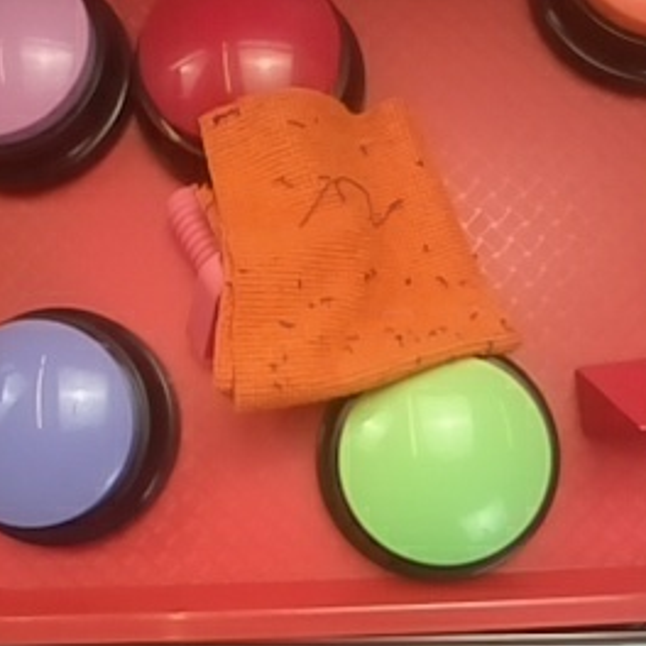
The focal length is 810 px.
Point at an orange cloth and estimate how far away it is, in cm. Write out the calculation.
Pixel: (351, 245)
Edges: (298, 88), (374, 390)
Size in pixels = √((374 − 298)² + (390 − 88)²) = 311 px
True size ≈ 10.1 cm
Depth = focal length × true size / size in pixels = 810 × 10.1 / 311 = 26.3 cm
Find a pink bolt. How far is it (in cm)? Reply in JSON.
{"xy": [199, 263], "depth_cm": 27.7}
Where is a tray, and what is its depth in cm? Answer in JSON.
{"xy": [434, 578], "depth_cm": 27.8}
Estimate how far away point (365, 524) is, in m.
0.27
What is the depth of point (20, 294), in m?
0.30
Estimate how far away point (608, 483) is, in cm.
29.3
